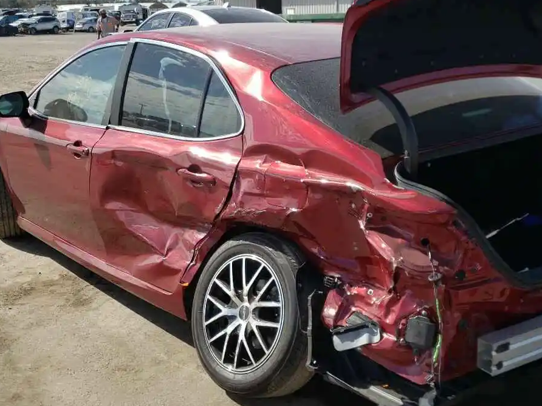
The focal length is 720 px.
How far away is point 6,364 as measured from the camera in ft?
12.9

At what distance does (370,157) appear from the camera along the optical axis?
286cm

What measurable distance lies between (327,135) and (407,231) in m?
0.60

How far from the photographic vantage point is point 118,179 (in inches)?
160

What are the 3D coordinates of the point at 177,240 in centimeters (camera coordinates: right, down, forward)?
(-48, 19, 375)

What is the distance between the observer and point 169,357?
3978mm

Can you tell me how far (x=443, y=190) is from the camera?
3592 mm

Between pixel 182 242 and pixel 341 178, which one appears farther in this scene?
pixel 182 242

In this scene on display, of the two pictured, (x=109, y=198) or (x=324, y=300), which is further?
(x=109, y=198)

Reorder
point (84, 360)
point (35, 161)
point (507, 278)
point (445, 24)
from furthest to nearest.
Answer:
1. point (35, 161)
2. point (84, 360)
3. point (445, 24)
4. point (507, 278)

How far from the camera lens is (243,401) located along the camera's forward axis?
11.5 ft

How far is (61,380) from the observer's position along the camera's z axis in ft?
12.4

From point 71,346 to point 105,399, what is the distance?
64cm

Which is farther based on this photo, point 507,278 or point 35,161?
point 35,161

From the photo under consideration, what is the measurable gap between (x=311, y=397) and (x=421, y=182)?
46.8 inches

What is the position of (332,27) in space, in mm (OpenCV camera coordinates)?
(402, -1144, 4673)

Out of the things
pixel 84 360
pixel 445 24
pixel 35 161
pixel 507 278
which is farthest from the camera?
pixel 35 161

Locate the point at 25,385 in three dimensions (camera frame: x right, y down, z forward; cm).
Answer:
(-124, 93, 373)

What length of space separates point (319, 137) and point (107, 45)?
6.76 ft

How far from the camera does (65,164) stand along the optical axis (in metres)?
4.52

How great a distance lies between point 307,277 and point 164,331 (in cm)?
150

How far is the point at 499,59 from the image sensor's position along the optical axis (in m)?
3.50

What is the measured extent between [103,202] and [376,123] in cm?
184
